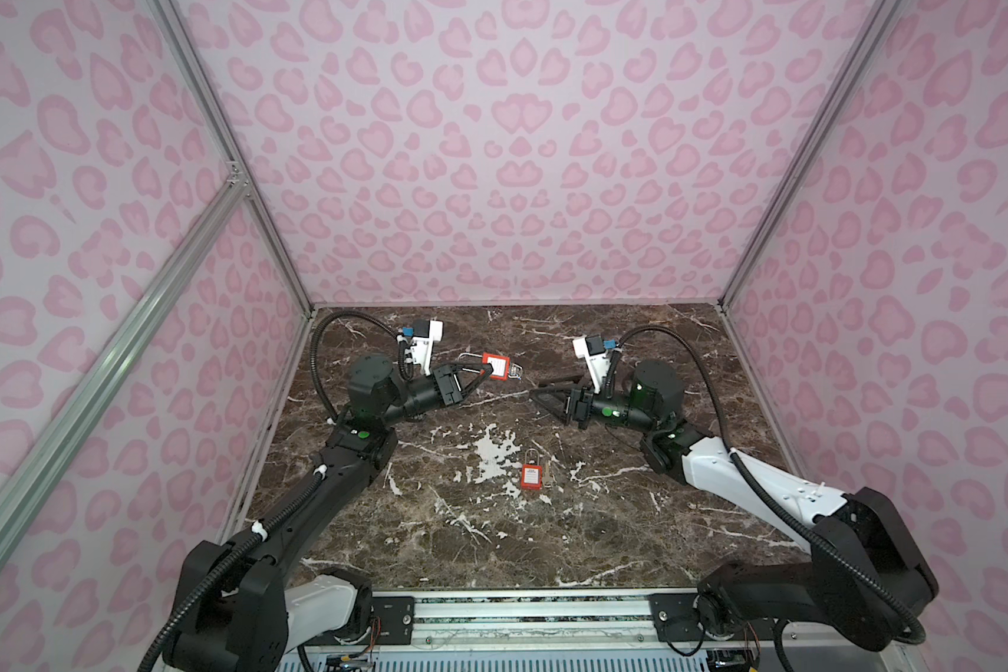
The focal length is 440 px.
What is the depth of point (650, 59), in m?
0.82
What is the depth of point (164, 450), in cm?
75.5
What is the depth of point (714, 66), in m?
0.82
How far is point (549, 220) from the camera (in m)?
1.07
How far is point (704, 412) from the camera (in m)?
1.01
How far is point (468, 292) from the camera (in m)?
1.24
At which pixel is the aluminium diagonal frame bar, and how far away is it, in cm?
(54, 430), 54.6 cm
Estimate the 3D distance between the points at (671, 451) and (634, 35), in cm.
72.4
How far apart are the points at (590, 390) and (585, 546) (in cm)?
34.0
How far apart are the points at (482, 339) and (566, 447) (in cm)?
36.4
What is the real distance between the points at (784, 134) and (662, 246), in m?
0.33
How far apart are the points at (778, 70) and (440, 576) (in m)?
1.13
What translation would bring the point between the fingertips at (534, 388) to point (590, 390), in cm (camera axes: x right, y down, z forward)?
7.9, -0.5, -7.1
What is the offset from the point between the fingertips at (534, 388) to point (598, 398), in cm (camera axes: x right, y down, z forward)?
9.5, 0.9, -5.8
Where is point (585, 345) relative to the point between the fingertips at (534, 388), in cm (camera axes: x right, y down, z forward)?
7.5, -7.5, -5.8
